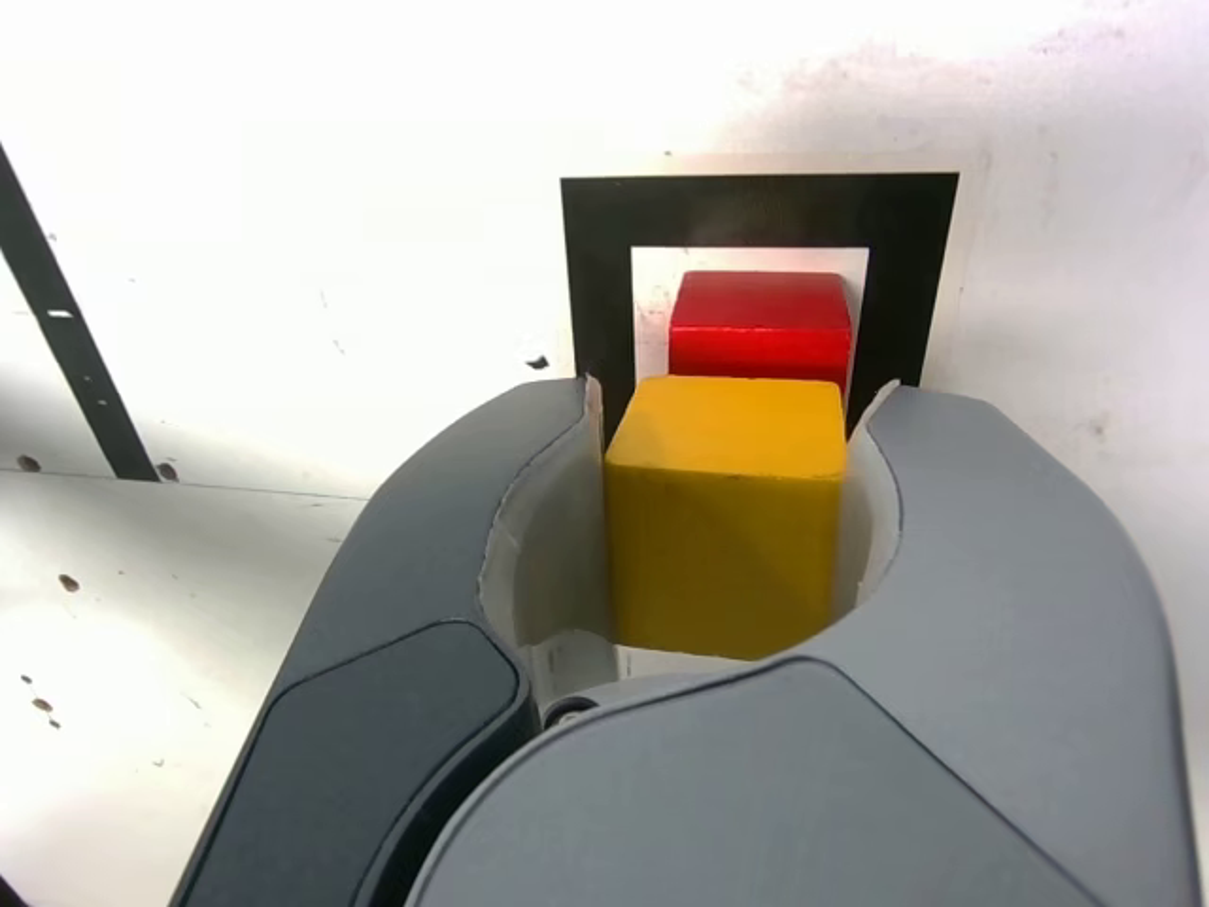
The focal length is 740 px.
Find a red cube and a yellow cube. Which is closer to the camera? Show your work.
Red cube: pixel (760, 324), depth ≈ 16.4 cm
Yellow cube: pixel (726, 511), depth ≈ 11.7 cm
Compare the depths: 11.7 < 16.4
Closer: yellow cube
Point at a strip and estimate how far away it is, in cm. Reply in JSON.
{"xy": [67, 331], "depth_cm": 25.2}
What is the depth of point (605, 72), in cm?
17.6
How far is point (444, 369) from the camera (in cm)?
23.0
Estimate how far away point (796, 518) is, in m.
0.115
